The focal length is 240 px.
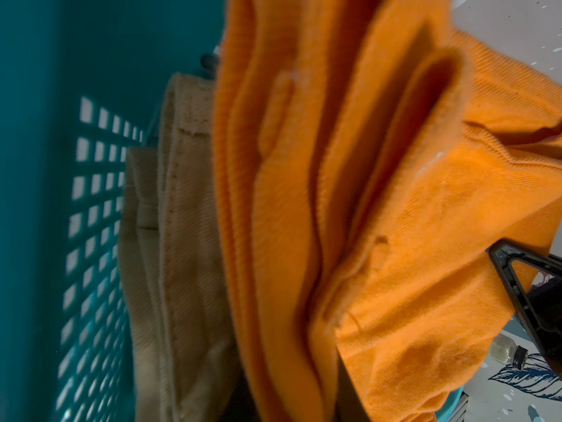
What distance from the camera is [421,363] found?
173 millimetres

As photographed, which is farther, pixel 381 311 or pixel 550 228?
pixel 550 228

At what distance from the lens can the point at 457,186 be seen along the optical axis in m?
0.129

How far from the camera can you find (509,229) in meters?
0.171

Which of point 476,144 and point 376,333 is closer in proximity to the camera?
point 476,144

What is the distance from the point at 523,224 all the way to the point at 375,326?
14.7 centimetres

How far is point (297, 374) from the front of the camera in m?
0.060

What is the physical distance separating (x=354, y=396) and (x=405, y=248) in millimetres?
93

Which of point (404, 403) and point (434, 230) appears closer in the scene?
point (434, 230)

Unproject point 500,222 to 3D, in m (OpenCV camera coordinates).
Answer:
(0.158, 0.008, 0.160)

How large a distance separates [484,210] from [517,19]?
0.362 metres

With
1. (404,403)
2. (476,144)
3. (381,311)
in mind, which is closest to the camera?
(476,144)

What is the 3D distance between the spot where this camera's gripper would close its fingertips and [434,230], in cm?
10.1

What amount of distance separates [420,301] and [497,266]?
8.2cm

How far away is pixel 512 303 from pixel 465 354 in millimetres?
58

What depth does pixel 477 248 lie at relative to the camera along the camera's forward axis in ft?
0.547

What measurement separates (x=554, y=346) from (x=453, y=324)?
61mm

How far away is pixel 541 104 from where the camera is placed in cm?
12.7

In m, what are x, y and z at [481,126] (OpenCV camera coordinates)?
(0.111, -0.044, 0.123)

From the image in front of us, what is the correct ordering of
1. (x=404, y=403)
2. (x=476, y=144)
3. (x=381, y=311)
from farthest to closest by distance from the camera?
(x=404, y=403) > (x=381, y=311) > (x=476, y=144)

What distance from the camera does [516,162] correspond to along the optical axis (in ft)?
0.427

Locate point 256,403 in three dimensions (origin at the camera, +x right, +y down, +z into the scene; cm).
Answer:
(-0.5, 4.3, 5.7)

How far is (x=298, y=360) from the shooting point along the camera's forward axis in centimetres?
6.1

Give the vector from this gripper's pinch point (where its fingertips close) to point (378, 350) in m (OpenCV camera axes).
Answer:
(0.057, 0.035, 0.053)

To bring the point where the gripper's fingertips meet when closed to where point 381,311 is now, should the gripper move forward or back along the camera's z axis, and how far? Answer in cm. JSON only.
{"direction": "forward", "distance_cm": 4.5}

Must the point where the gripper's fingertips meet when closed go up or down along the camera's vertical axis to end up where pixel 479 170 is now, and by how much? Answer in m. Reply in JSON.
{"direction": "up", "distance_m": 0.071}

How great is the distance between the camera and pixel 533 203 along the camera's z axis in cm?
15.6
